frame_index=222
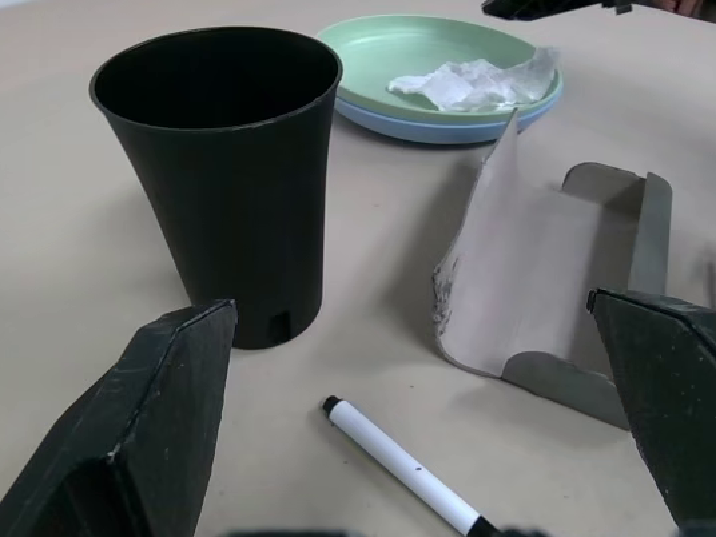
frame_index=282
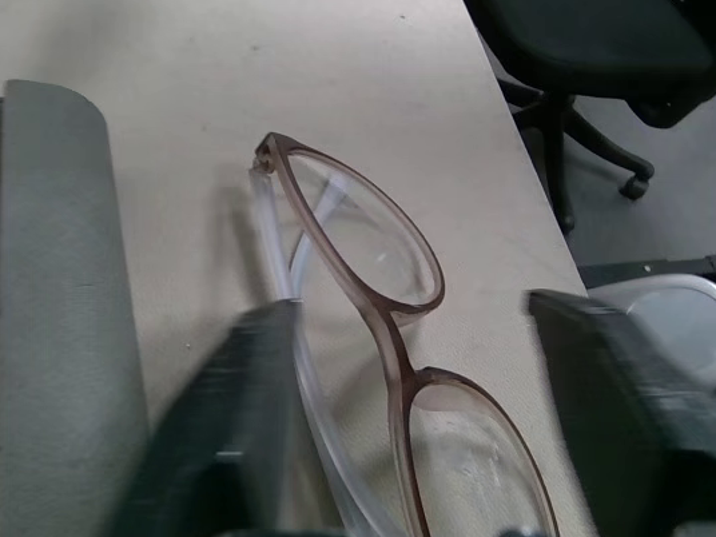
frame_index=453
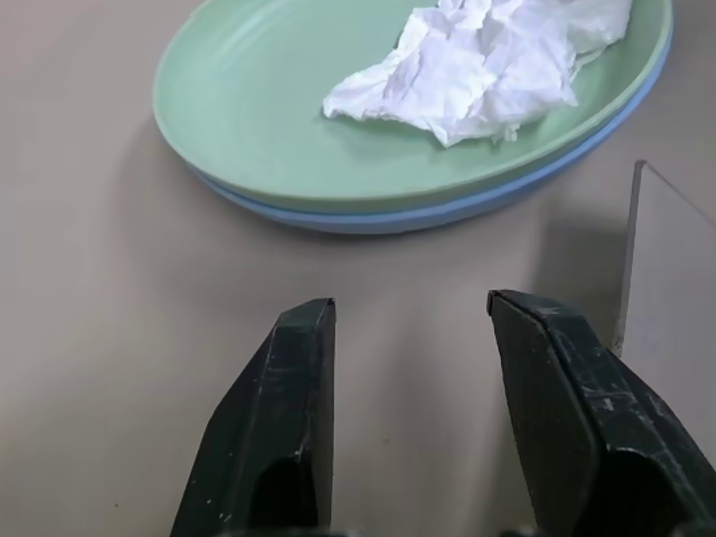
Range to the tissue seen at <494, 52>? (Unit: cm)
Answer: Around 18.2 cm.
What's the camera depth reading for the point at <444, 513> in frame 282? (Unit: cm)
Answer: The camera is 11.3 cm from the point at <444, 513> in frame 282.
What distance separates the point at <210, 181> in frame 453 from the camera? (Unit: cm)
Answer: 17.5 cm or so.
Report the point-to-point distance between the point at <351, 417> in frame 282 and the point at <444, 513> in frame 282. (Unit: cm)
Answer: Somewhere around 2.8 cm.
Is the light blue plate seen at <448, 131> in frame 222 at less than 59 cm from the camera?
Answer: yes
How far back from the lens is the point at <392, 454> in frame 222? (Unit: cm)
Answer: The depth is 18.7 cm.
